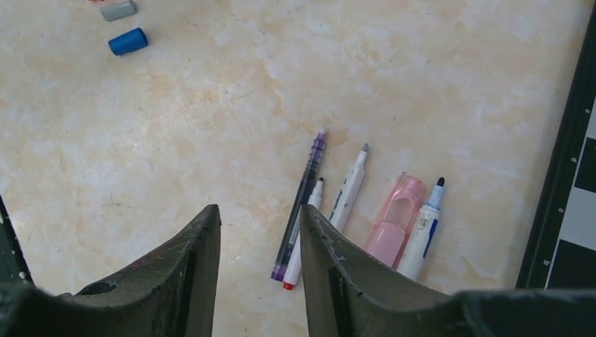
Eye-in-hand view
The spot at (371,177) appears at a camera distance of 11.7 in.
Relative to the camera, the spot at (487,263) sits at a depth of 11.0 in.
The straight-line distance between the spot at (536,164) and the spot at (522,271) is 3.1 in.
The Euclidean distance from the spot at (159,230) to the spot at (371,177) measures 6.8 in.
